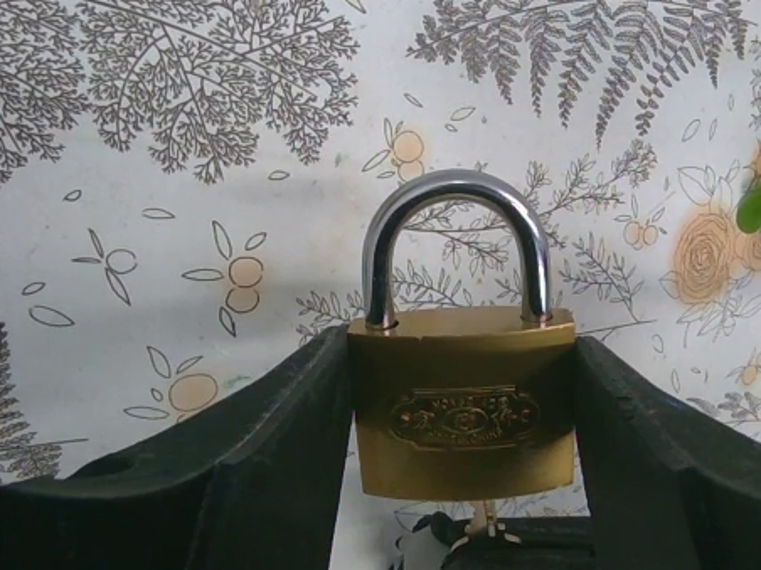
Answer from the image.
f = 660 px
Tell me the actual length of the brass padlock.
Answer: Looks like 70 mm.
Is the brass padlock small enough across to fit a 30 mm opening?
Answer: no
